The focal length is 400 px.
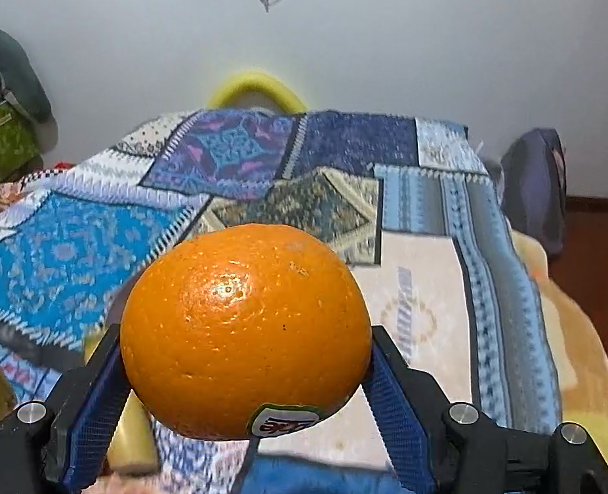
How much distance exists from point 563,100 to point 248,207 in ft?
4.655

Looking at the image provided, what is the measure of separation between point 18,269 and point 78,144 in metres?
1.369

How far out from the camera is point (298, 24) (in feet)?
4.008

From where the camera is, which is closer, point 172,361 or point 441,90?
point 172,361

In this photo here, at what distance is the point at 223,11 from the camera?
1.201m

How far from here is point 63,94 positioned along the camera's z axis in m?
1.375

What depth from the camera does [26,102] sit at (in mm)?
1283

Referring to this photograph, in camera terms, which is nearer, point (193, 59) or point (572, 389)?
point (572, 389)

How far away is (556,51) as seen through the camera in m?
1.169

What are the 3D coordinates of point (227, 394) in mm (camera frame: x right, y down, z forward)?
(-16, 32, 83)

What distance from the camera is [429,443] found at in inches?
2.80

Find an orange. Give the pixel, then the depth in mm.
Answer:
[246,330], 85 mm

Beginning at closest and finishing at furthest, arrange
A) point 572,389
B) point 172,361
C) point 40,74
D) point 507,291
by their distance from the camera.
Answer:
point 172,361 → point 572,389 → point 507,291 → point 40,74

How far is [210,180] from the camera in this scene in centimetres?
59.5

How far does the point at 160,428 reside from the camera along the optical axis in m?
0.274

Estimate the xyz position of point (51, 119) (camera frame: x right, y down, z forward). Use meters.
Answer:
(-1.071, -0.554, 1.441)

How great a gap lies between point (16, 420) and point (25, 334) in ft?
1.190

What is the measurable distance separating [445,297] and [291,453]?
211 mm
